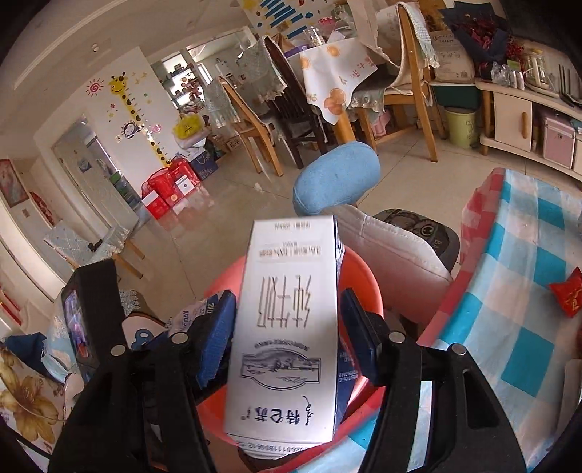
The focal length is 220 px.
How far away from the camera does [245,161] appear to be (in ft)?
7.880

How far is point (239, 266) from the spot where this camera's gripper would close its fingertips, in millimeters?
152

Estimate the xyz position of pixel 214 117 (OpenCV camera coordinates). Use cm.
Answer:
(-59.2, -96.9, 155.1)

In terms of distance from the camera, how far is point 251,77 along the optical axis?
1078 mm

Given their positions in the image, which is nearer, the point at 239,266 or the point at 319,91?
the point at 239,266

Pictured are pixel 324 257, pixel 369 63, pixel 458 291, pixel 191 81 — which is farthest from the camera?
pixel 191 81

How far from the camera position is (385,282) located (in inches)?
10.15

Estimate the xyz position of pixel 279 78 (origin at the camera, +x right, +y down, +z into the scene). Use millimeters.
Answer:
(-37, -763, 876)

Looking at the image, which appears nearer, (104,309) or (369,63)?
(104,309)

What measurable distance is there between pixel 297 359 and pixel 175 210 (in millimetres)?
2654

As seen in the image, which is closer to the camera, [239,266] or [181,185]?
[239,266]

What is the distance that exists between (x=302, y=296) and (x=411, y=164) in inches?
51.16

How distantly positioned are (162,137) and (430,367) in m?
3.261

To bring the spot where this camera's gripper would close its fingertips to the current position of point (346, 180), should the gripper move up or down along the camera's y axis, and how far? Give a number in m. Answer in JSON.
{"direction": "up", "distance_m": 0.164}

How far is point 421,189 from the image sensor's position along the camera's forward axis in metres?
0.930

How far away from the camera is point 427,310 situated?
20.4 cm

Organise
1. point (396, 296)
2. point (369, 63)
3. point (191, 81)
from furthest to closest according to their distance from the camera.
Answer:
point (191, 81) > point (369, 63) > point (396, 296)

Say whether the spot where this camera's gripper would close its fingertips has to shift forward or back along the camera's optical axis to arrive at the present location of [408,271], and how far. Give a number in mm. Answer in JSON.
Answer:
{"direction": "forward", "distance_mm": 95}

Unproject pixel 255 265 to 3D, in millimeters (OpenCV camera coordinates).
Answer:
(-17, 14, 113)

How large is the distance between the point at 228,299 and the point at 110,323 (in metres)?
0.074

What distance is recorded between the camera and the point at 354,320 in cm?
8.9

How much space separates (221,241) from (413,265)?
1.289 m

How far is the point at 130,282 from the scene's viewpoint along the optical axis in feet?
5.271

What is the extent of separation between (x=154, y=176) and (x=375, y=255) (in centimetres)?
289.0

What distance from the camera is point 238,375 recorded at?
3.20 inches

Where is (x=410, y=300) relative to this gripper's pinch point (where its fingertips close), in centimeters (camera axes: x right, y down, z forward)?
(14.3, 3.7, 9.7)

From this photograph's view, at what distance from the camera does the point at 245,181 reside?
1.955m
